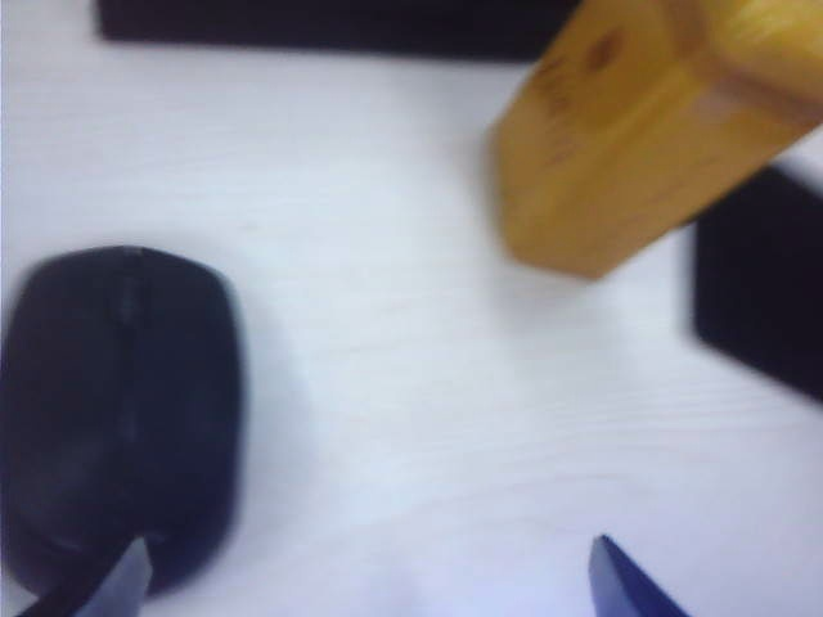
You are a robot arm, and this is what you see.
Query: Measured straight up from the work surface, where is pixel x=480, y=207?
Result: Roughly 0 mm
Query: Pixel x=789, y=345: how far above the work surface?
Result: Roughly 0 mm
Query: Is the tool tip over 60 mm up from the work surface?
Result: Yes
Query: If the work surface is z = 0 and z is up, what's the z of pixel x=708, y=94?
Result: Roughly 105 mm
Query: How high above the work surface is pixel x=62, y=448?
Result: Roughly 31 mm
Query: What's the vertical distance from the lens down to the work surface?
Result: Roughly 191 mm
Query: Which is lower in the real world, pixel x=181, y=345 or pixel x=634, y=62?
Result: Pixel x=181, y=345
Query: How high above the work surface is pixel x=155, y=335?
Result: Roughly 29 mm
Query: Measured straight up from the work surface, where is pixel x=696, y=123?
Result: Roughly 95 mm
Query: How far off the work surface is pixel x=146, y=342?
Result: Roughly 30 mm
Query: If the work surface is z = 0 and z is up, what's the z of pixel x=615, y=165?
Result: Roughly 68 mm
